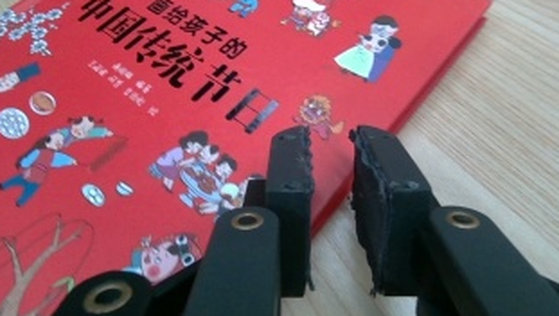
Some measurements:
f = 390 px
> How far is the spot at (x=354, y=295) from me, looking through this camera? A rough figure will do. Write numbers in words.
one hundred nine millimetres
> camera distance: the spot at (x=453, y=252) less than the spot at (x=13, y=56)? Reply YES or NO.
YES
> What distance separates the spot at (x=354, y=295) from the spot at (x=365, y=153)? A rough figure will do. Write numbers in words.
forty-five millimetres
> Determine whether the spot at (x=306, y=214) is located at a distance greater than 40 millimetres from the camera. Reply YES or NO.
YES
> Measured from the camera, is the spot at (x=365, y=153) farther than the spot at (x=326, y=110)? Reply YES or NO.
NO
